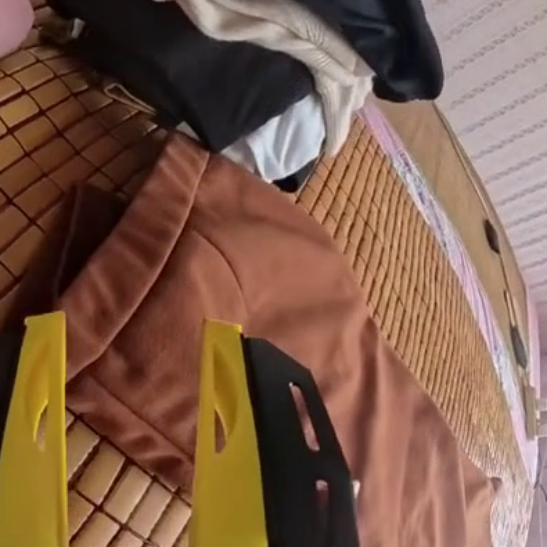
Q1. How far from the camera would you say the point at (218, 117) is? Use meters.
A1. 0.285 m.

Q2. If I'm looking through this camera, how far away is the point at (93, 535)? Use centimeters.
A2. 20.4 cm.

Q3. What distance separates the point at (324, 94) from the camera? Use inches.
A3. 12.7 in.

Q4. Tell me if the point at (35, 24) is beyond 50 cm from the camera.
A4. Nope.

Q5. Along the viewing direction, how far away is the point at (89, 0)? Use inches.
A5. 10.2 in.

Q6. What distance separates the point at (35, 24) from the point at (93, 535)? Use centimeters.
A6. 47.6 cm.

